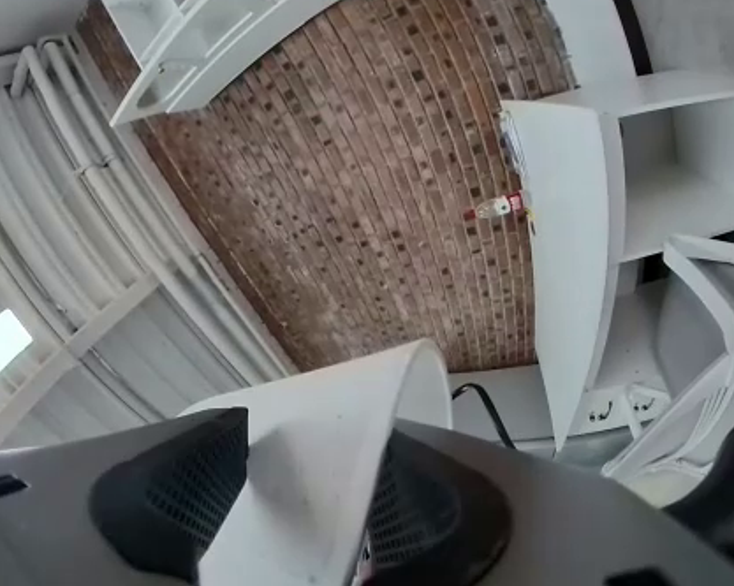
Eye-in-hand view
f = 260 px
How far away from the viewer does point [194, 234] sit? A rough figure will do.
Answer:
Estimated at 1.48 metres.
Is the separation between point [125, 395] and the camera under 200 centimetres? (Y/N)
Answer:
Y
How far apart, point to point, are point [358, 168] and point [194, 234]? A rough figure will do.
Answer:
They're about 1.16 metres apart.
